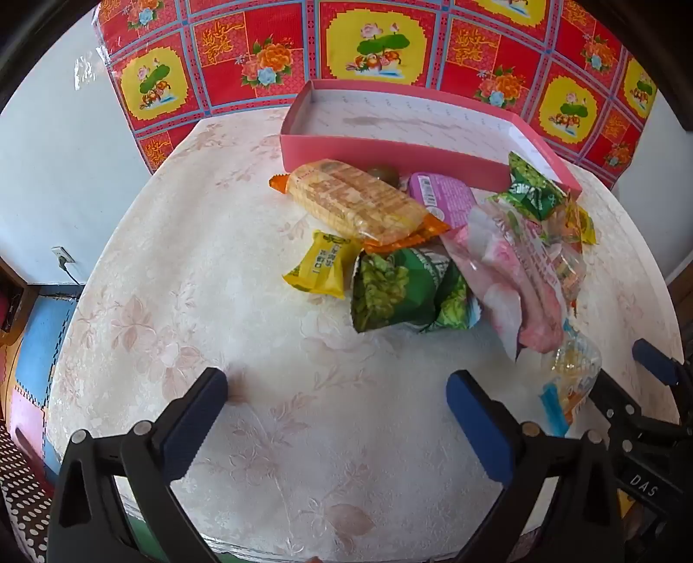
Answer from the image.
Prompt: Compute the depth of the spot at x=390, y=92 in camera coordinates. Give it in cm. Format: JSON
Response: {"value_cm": 24.8}

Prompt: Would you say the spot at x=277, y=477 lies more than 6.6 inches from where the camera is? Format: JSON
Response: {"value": false}

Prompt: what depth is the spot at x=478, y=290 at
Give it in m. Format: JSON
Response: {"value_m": 0.093}

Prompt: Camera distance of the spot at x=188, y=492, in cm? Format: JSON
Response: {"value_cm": 8.2}

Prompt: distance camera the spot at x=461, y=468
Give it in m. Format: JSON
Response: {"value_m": 0.090}

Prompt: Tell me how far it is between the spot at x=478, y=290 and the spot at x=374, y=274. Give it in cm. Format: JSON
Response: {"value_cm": 4.2}

